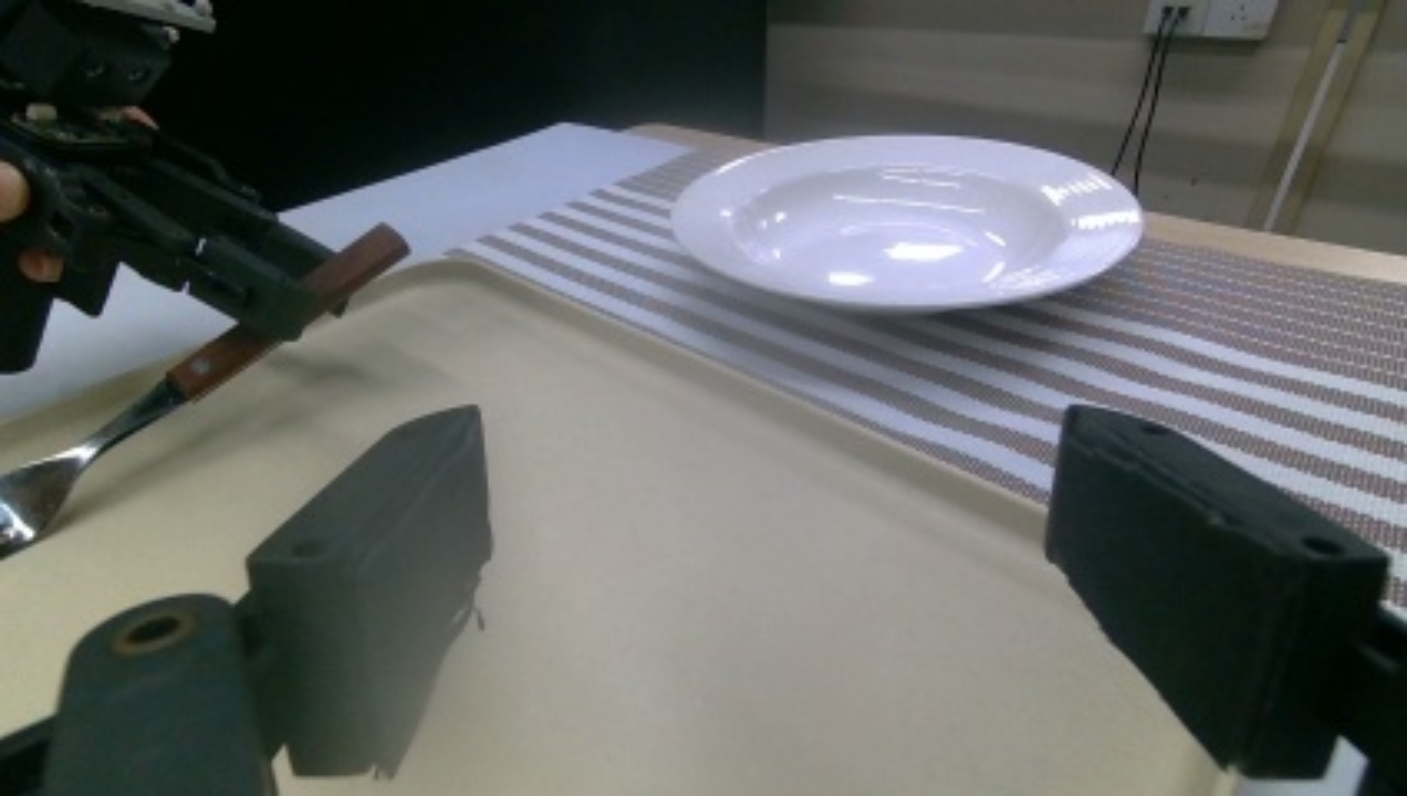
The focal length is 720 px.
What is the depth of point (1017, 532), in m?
0.203
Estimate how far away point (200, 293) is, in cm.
25.2
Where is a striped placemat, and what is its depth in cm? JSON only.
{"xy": [1232, 346], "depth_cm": 28.0}
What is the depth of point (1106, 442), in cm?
8.5
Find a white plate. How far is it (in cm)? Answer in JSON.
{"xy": [887, 223], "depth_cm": 38.6}
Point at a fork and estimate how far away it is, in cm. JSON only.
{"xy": [38, 489], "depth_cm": 24.2}
